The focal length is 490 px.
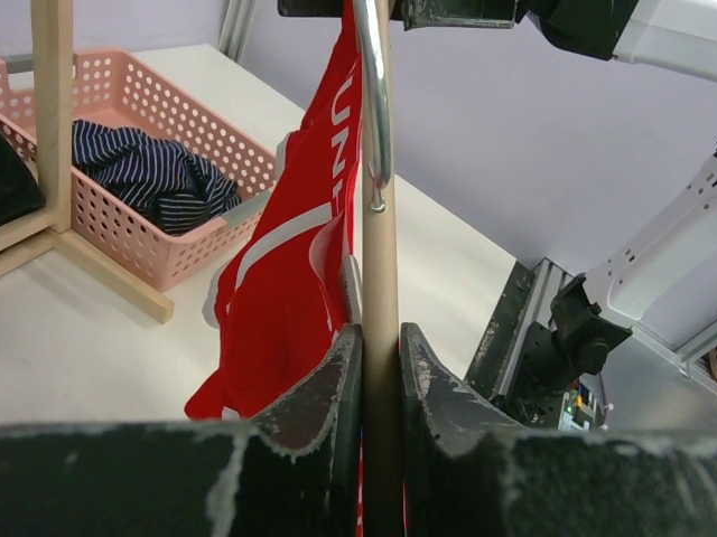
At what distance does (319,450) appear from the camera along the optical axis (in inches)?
2.39

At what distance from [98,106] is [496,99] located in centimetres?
58.9

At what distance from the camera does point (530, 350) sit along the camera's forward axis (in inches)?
24.22

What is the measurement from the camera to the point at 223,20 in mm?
927

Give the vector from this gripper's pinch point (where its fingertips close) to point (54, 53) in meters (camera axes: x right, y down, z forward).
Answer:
(-0.223, -0.172, 0.206)

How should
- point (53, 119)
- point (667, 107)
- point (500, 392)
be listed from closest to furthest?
point (53, 119) < point (500, 392) < point (667, 107)

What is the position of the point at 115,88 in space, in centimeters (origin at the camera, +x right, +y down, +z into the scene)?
(-31.4, -23.4, 64.5)

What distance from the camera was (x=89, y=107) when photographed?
62.8cm

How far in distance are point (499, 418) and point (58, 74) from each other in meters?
0.41

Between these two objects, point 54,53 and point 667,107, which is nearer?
point 54,53

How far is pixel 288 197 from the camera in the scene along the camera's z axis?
202mm

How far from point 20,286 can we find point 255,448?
0.49 m

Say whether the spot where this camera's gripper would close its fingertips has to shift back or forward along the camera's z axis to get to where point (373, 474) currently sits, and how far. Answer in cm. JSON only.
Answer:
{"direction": "back", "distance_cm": 3.9}

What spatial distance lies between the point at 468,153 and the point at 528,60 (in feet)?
0.59

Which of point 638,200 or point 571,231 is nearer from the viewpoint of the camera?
point 638,200

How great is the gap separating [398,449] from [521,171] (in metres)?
0.79

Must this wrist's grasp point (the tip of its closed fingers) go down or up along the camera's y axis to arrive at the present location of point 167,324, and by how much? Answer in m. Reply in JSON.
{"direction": "down", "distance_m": 0.035}

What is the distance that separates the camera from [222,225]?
0.48m

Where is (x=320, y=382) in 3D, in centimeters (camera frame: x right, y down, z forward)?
(-0.7, 2.3, 9.8)

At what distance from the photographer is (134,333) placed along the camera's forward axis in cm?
45.1

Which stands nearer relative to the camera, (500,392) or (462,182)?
(500,392)

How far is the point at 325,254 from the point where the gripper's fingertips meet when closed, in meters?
0.05

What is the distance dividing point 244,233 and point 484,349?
1.119 ft

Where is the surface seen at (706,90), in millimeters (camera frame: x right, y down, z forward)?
(495, -254, 653)

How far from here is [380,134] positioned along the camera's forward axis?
135 millimetres

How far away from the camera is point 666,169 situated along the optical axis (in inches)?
28.35

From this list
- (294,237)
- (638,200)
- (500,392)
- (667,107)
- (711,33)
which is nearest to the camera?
(294,237)
